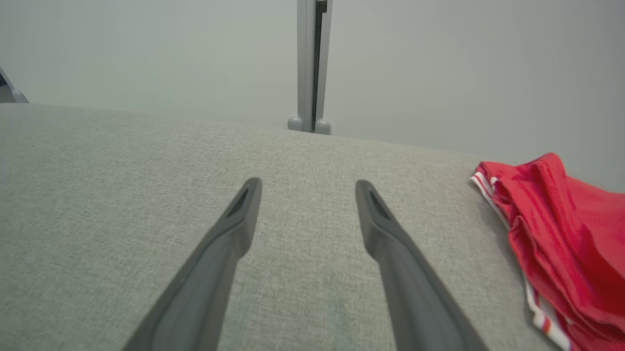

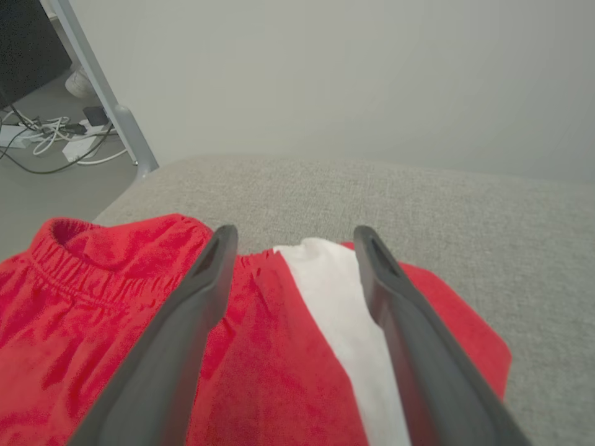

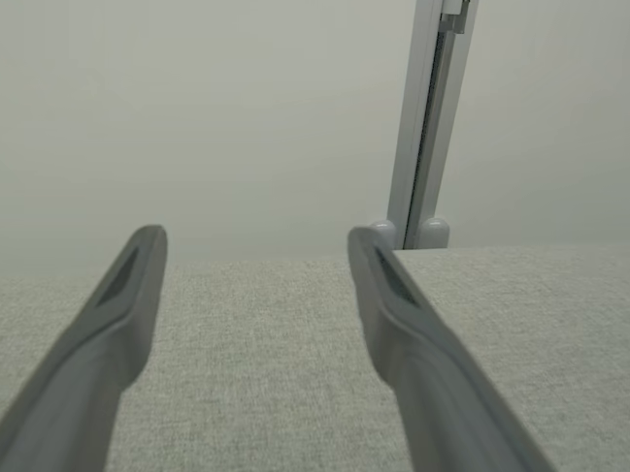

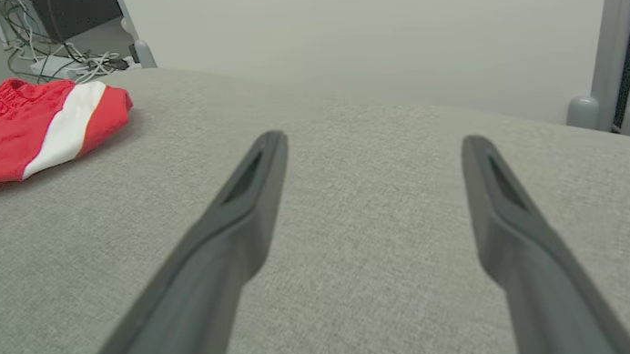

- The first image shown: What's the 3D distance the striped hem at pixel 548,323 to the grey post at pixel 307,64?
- about 53.7 centimeters
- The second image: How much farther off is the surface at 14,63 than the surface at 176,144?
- about 69.2 centimeters
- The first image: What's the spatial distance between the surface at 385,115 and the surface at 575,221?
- about 42.7 centimeters
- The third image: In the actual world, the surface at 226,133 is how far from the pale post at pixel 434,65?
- about 25.4 centimeters
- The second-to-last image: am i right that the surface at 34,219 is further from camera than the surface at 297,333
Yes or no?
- yes
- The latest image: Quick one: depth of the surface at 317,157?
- about 35.2 centimeters
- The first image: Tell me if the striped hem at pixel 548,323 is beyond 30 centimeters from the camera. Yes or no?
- no
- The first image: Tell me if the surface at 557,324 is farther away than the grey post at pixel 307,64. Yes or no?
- no
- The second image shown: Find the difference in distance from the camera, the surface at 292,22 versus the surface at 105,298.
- about 27.5 centimeters
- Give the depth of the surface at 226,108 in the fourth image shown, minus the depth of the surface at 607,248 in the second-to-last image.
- 12.6 centimeters
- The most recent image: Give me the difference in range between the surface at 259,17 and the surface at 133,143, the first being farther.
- about 41.2 centimeters
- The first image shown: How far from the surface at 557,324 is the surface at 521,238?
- about 5.5 centimeters
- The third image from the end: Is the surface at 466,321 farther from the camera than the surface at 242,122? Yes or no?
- no
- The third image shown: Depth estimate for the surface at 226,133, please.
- about 52.8 centimeters
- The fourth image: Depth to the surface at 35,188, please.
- about 39.3 centimeters
